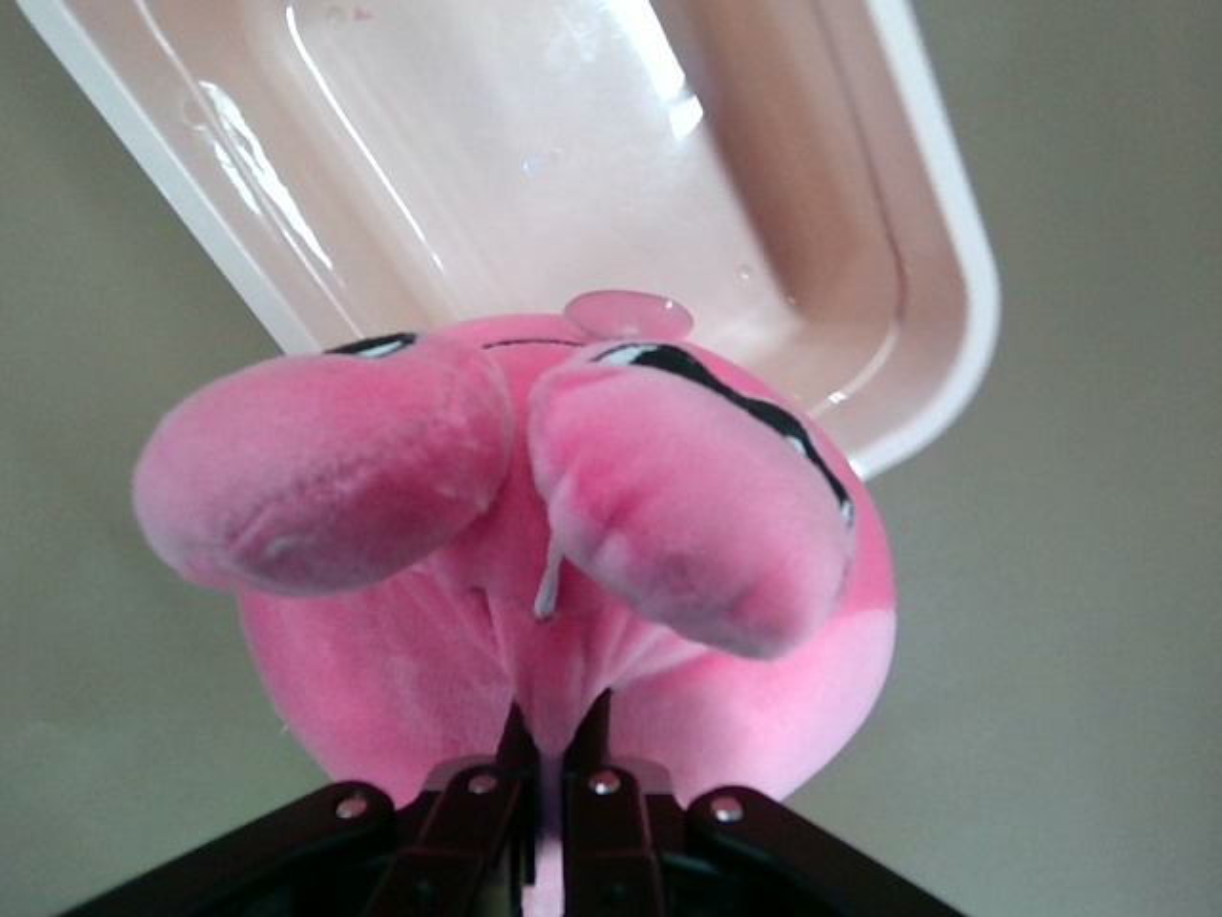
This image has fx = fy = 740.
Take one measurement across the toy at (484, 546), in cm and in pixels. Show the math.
Physical size ≈ 15.9 cm
Opposite edges: (158, 551), (885, 542)
Size in pixels = √((885 − 158)² + (551 − 542)²) = 727 px
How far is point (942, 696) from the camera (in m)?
0.539
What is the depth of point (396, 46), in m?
0.349
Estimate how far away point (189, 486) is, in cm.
12.2
